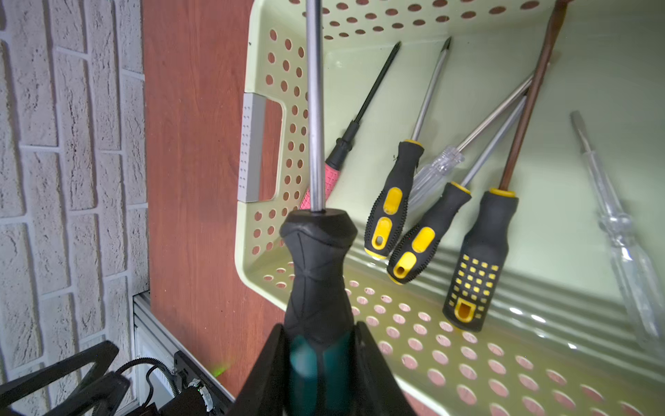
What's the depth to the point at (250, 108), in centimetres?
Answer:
17.4 centimetres
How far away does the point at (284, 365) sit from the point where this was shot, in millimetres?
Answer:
81 millimetres
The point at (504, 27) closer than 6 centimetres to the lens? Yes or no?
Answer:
no
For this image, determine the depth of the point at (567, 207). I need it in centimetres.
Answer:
14.3 centimetres
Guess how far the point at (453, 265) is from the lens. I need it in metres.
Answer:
0.182 metres
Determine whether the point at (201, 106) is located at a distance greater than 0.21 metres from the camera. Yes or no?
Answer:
yes
